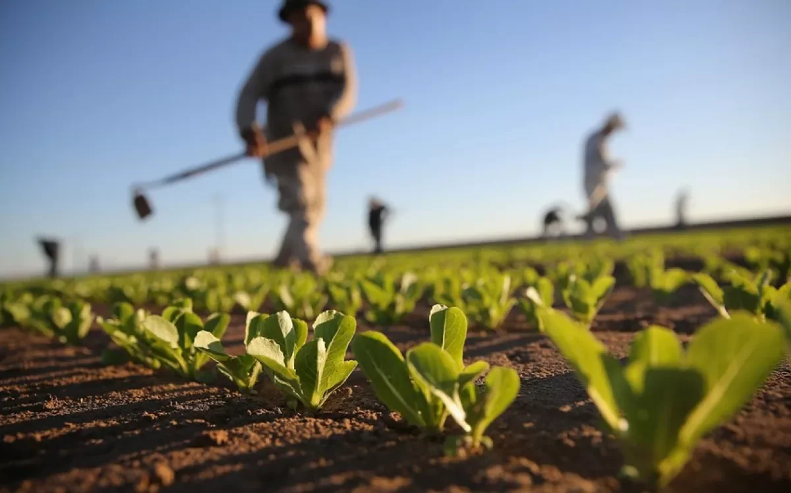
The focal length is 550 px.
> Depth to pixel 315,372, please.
96.4 centimeters.
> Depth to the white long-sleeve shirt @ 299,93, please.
372.5 centimeters.
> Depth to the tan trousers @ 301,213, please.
370.4 centimeters.
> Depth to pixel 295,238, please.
372.7 centimeters.
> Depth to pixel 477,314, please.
157.1 centimeters.
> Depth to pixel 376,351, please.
89.3 centimeters.
